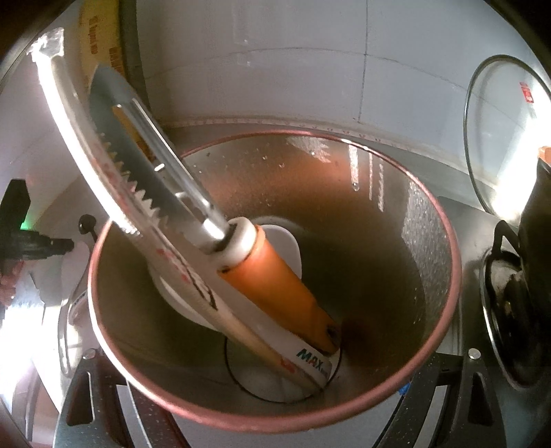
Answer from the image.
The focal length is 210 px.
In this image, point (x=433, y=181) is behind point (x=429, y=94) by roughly 7 cm.
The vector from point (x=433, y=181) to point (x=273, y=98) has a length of 29 cm.
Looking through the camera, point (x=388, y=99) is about 23 cm away.
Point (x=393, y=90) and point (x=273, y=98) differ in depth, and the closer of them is point (x=393, y=90).
